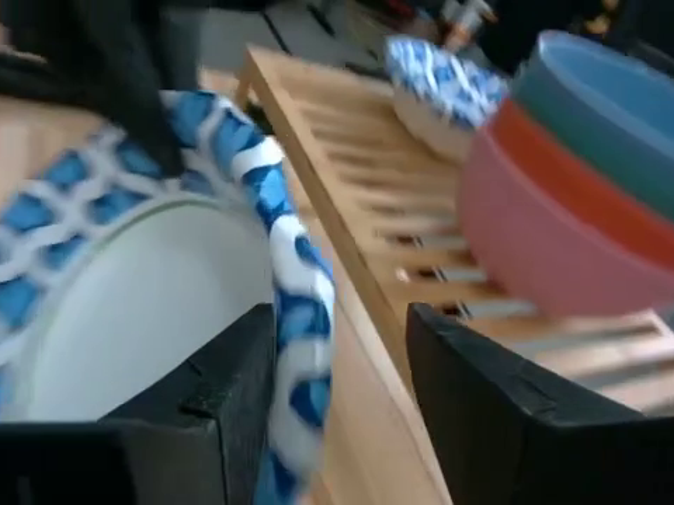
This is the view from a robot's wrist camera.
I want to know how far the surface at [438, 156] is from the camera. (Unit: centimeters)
39.6 cm.
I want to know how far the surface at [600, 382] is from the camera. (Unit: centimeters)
27.0 cm.
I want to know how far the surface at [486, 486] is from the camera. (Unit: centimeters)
7.4 cm.
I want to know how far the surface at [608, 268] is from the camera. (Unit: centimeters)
22.5 cm.
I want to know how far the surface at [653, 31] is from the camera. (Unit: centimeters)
350.7 cm.
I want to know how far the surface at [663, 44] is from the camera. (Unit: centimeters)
349.9 cm.
